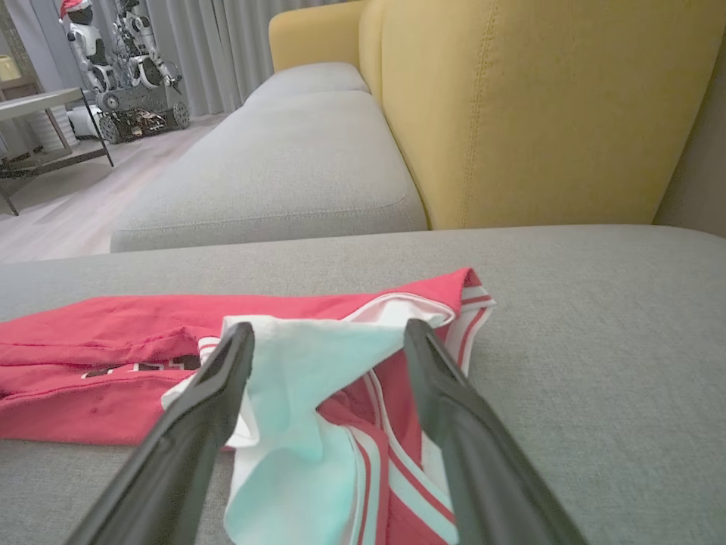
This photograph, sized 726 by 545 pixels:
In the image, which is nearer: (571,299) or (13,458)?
(13,458)

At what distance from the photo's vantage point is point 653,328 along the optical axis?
0.923 feet

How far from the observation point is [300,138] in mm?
843

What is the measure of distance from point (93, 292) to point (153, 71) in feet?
10.87

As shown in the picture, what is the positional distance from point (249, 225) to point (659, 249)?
1.706 feet

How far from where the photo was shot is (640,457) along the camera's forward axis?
0.20 metres

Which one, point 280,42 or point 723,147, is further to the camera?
point 280,42

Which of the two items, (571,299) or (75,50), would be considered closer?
(571,299)

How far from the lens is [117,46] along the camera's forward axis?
2854 millimetres

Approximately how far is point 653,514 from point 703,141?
521 millimetres

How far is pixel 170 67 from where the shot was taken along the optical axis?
9.808ft

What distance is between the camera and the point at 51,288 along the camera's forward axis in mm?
372

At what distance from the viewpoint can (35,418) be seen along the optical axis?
0.673 feet

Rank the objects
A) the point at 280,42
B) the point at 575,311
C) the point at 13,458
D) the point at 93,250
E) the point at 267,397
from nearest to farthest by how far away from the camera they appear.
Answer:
the point at 267,397 → the point at 13,458 → the point at 575,311 → the point at 93,250 → the point at 280,42

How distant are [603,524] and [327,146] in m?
0.75

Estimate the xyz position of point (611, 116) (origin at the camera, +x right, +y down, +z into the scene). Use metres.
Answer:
(0.298, -0.187, 0.487)

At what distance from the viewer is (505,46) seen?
0.46 metres

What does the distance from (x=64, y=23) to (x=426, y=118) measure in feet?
12.07

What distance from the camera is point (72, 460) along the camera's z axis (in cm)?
19.8

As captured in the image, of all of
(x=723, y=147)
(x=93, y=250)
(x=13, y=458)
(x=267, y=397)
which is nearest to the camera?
(x=267, y=397)

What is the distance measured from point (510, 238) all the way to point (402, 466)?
310 millimetres

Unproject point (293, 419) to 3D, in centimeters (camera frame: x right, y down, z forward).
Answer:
(-2.9, 6.1, 14.7)

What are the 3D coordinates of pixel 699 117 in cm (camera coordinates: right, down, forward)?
(42.3, -19.4, 50.9)
